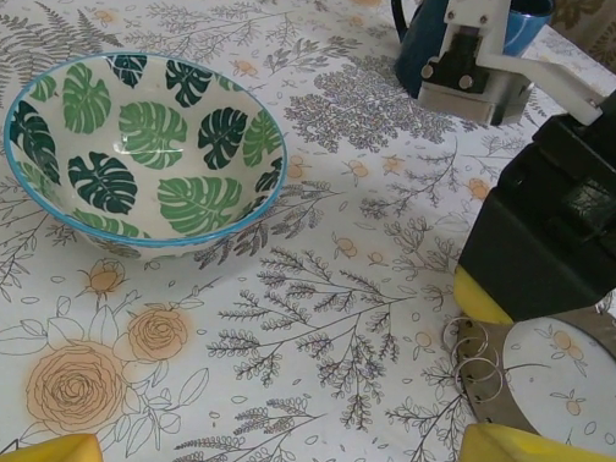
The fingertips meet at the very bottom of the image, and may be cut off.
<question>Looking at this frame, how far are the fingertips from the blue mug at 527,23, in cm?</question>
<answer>The fingertips are 34.9 cm from the blue mug at 527,23.</answer>
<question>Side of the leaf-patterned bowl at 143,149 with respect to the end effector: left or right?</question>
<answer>Left.</answer>
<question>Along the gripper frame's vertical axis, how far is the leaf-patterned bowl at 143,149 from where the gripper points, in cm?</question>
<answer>In the gripper's frame, the vertical correction needed to align with the leaf-patterned bowl at 143,149 is 2.1 cm up.</answer>
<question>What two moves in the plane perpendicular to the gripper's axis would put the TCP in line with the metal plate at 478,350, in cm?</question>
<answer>In the gripper's frame, pointing the fingers straight at the metal plate at 478,350 calls for a shift of 11.1 cm right and 7.8 cm down.</answer>
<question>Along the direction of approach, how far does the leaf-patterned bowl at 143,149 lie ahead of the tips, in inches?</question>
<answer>7.8 in or so.</answer>
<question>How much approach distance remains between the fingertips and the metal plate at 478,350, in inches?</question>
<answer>About 5.8 in, forward only.</answer>
